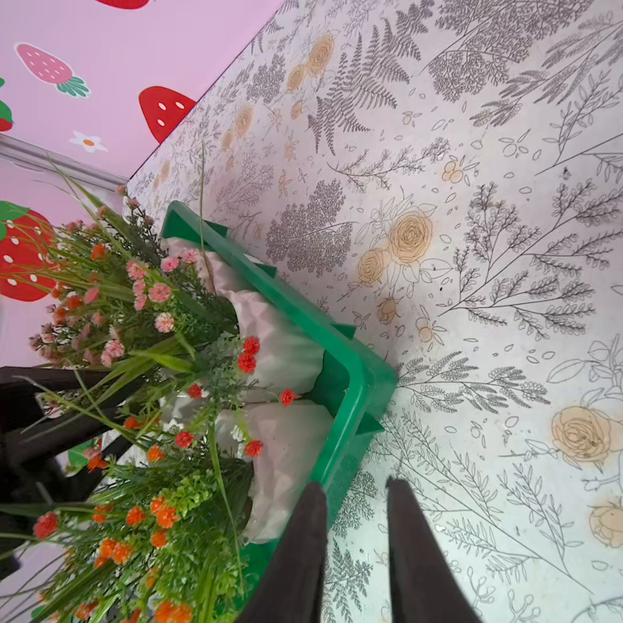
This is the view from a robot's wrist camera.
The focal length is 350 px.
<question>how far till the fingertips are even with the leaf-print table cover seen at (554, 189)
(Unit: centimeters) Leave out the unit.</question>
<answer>15.2</answer>
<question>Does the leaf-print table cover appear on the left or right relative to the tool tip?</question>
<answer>right</answer>
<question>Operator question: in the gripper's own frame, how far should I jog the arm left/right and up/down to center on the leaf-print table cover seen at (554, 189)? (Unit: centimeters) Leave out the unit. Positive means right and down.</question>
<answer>(11.8, -5.3)</answer>
